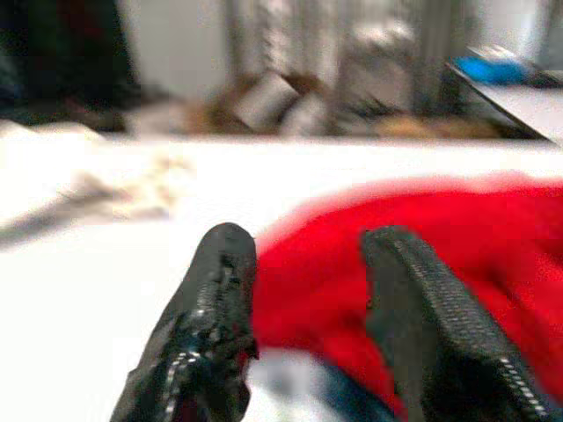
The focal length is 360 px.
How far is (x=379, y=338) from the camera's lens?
9.2 centimetres

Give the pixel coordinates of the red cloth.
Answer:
(475,233)

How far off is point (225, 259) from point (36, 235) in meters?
0.50

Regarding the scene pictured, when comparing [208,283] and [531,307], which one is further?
[531,307]

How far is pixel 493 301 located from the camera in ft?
0.67

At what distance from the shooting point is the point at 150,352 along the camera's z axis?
0.06 meters

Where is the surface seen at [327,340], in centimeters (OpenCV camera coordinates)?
(3.0, 8.4, 22.4)

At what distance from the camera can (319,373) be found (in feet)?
0.82

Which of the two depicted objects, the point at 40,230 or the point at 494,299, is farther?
the point at 40,230

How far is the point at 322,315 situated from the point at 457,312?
177 mm

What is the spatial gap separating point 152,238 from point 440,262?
16.13 inches

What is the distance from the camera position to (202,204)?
1.688 feet

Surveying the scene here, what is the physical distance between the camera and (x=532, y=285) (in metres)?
0.20

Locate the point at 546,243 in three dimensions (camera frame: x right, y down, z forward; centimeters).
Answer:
(16.0, 2.2, 21.5)

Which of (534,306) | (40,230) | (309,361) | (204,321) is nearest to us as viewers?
(204,321)

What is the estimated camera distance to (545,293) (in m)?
0.20

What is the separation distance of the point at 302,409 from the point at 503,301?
0.456ft

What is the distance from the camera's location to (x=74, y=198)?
1.699 ft
